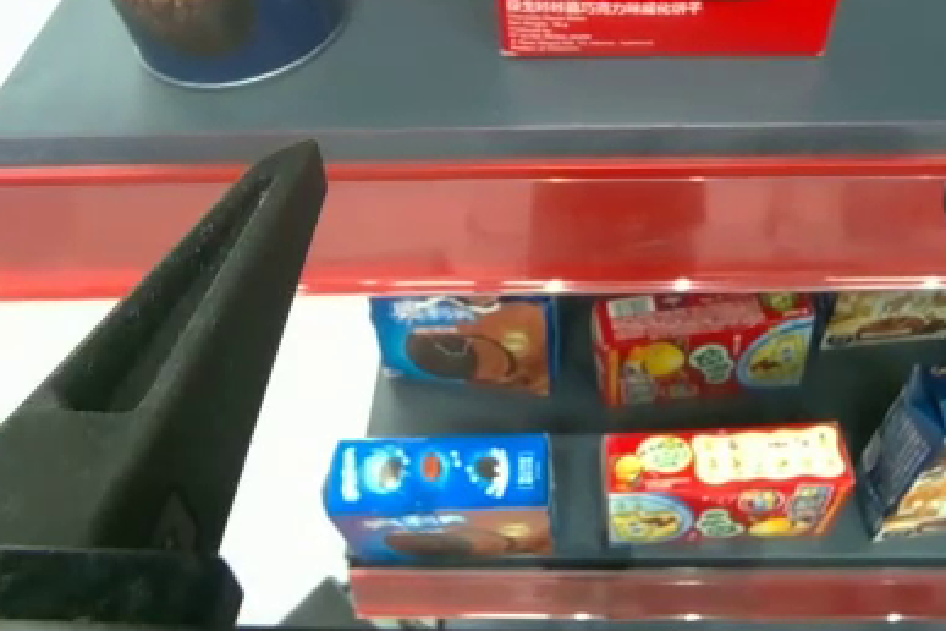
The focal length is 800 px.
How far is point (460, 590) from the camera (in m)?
0.52
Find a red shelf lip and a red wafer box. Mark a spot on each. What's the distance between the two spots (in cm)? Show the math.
Red shelf lip: pixel (402, 593), depth ≈ 52.2 cm
Red wafer box: pixel (744, 480), depth ≈ 49.4 cm
Difference across the image ≈ 23.4 cm
Depth difference = 52.2 - 49.4 = 2.8 cm
Straight-line distance = sqrt(difference across the image^2 + depth difference^2) = sqrt(23.4^2 + 2.8^2) = 23.6 cm
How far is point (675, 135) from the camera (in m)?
0.21
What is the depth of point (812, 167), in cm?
20.4
